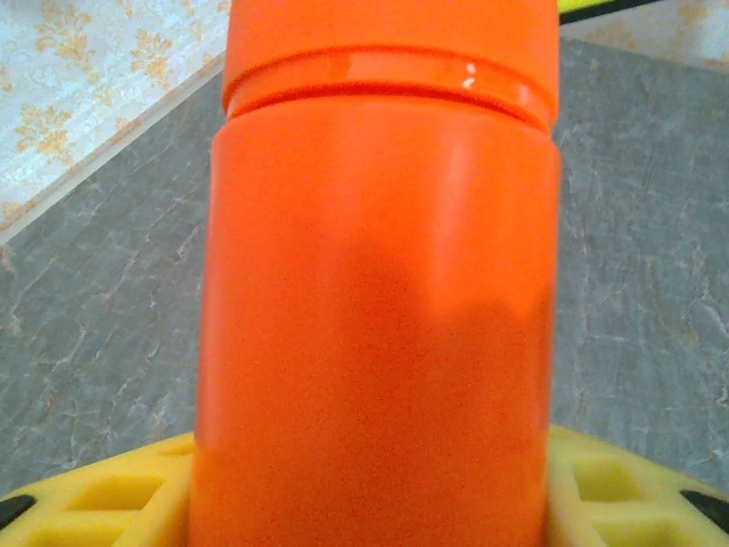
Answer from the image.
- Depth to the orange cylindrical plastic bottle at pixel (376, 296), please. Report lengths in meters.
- 0.051m, roughly.
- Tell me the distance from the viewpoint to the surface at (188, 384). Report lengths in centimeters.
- Roughly 31.9cm.
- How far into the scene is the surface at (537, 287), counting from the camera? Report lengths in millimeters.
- It's 57mm away.
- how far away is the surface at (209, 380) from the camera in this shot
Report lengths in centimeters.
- Around 6.0cm.
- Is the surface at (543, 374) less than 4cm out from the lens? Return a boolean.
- false
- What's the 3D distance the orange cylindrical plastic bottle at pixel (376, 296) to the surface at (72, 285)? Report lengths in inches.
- approx 15.9in
